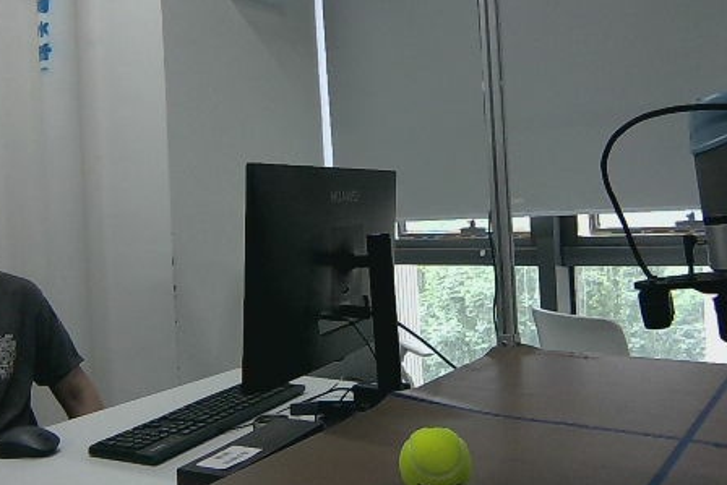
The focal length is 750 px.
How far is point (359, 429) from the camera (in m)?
0.946
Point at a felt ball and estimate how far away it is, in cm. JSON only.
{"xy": [435, 463], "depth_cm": 70.2}
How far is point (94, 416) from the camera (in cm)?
141.6
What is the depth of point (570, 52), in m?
2.480
